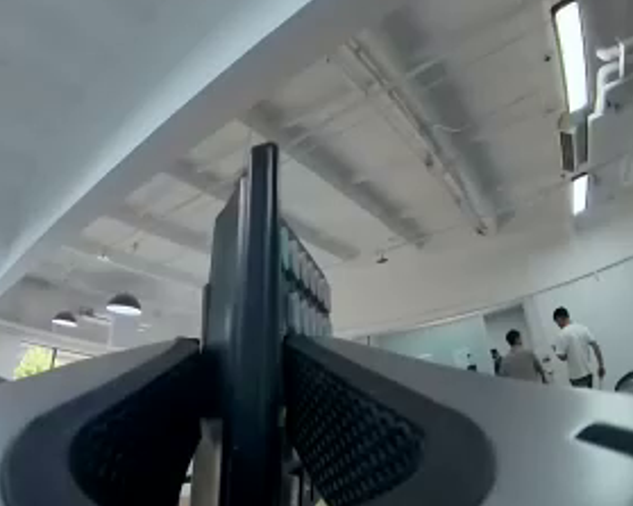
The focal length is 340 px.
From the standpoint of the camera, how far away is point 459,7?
2203 millimetres

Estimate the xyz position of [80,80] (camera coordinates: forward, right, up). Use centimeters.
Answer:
(250.3, -224.6, 160.9)

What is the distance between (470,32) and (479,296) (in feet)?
15.146

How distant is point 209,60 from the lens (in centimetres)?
117.8

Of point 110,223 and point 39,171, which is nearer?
point 39,171

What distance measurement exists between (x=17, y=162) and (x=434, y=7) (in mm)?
5189

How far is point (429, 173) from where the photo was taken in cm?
448.1

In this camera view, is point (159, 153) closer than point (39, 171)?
Yes

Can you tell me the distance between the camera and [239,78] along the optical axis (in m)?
1.101

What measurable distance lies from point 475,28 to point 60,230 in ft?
12.067

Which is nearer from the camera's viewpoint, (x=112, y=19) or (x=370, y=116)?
(x=112, y=19)

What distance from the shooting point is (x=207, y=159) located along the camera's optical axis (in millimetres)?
4038

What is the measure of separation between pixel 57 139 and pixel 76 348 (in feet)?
17.410

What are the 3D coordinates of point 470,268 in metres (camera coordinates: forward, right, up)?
(6.172, 2.743, -0.339)

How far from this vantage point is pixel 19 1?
1.621 metres

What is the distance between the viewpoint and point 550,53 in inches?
102.83

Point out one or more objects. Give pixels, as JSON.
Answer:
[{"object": "calculator", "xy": [243, 398]}]

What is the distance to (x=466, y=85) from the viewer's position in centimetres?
296.3
